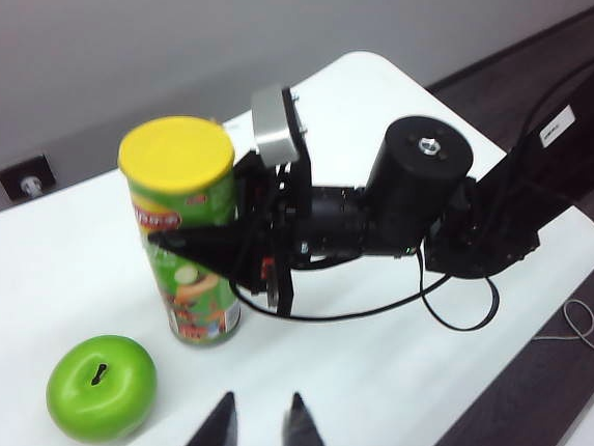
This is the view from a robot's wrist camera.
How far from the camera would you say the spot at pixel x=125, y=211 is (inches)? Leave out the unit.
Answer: 21.0
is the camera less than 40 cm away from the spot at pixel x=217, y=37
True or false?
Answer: false
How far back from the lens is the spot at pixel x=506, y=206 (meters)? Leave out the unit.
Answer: 0.316
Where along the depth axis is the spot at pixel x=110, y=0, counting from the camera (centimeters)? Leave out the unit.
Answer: 77.8
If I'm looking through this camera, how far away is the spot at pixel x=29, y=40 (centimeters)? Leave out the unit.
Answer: 74.5
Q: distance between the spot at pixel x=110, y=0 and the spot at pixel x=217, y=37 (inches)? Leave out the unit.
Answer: 9.2
